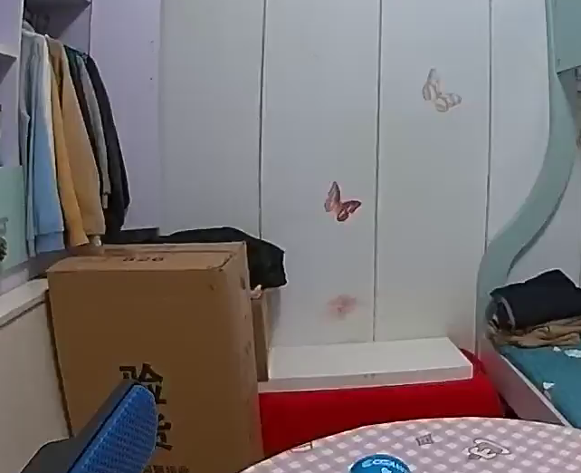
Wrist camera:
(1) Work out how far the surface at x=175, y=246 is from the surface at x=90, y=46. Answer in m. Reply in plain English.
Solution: About 0.81 m apart.
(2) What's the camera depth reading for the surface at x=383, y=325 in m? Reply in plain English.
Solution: I'd estimate 1.94 m.
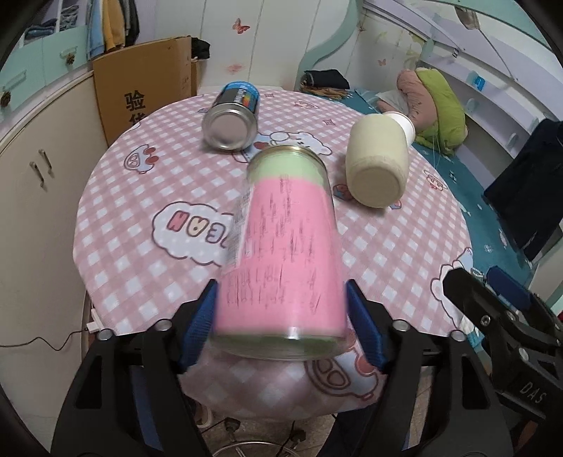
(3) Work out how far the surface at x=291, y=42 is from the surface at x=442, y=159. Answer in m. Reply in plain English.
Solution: About 1.38 m apart.
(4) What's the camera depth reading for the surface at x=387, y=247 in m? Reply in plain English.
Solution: I'd estimate 0.19 m.
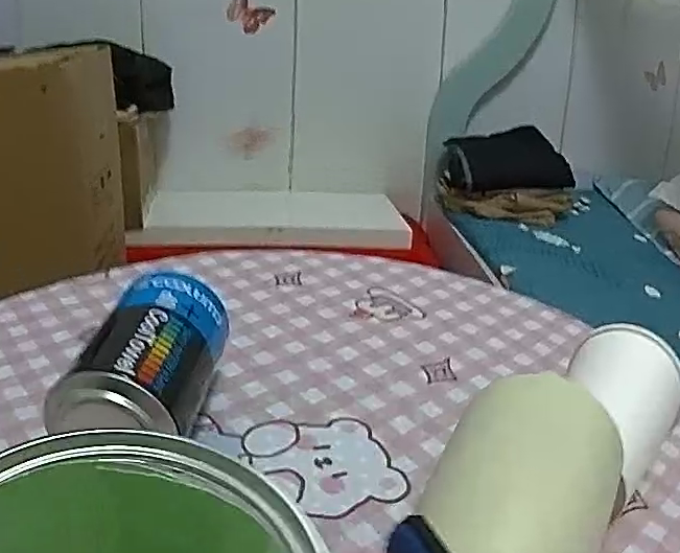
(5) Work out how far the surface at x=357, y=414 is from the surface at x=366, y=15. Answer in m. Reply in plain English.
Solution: About 1.48 m apart.
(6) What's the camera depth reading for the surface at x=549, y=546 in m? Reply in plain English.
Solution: I'd estimate 0.19 m.
